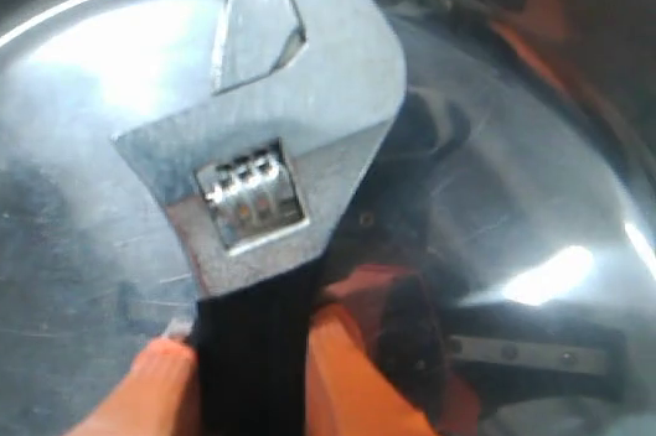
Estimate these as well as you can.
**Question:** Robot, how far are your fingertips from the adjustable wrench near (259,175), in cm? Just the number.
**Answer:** 4.1

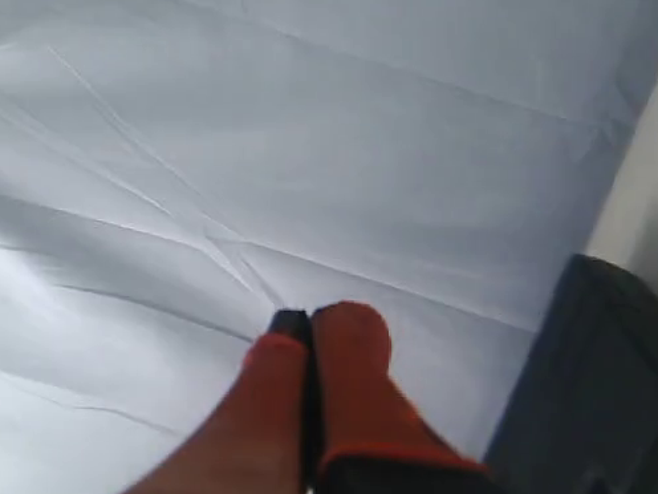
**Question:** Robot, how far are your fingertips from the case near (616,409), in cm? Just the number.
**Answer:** 37.1

